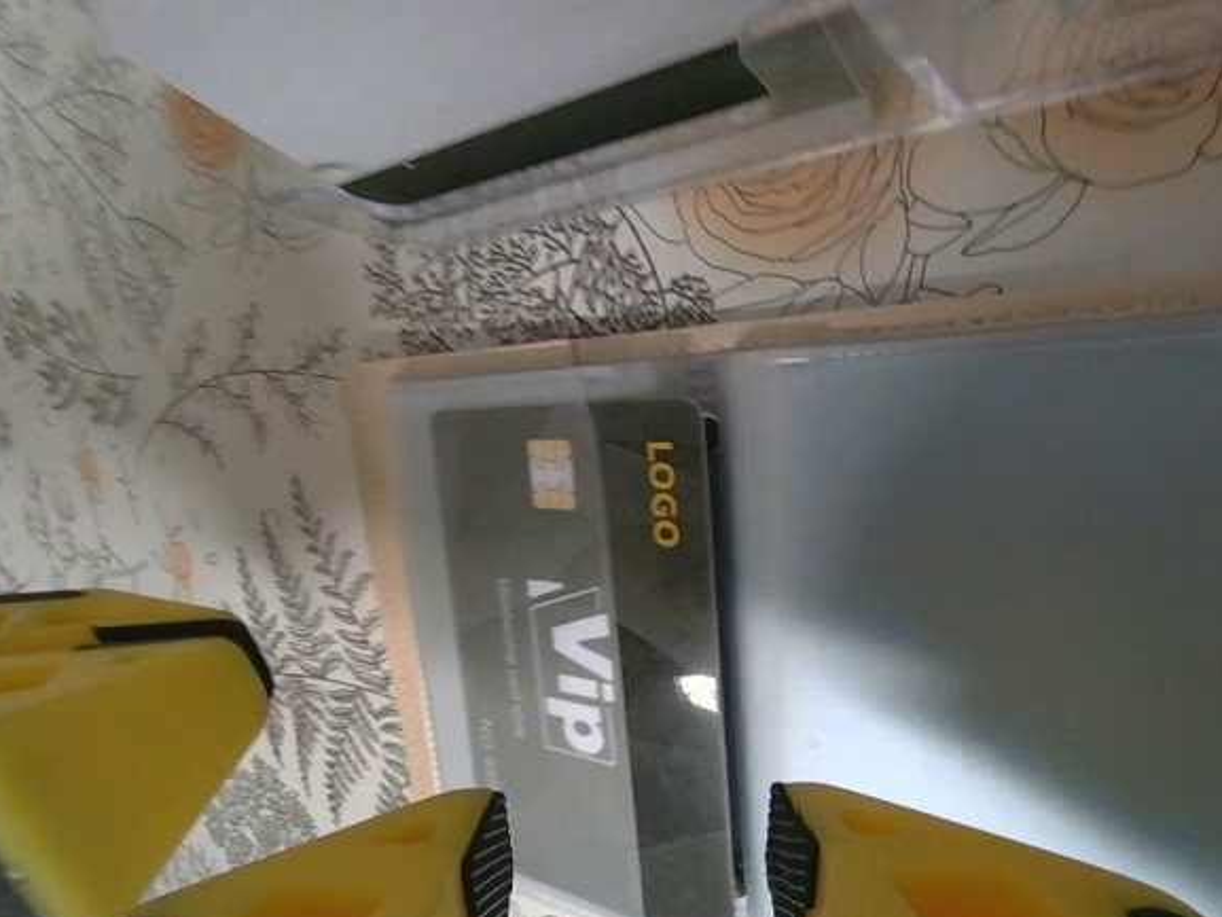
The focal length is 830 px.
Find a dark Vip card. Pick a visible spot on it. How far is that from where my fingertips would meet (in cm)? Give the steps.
Where the fingertips would meet: pixel (639, 822), depth ≈ 9.3 cm
Dark Vip card: pixel (577, 517), depth ≈ 13.1 cm
Forward = object depth − fingertip depth = 13.1 − 9.3 = 3.8 cm
Right of the fingertips ≈ -0.9 cm
Down from the fingertips ≈ -3.4 cm
Total distance = √(forward² + right² + down²) = √(3.8² + (-0.9)² + (-3.4)²) = 5.2 cm
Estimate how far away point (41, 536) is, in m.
0.304
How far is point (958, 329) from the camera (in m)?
0.100
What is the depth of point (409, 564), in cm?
15.9
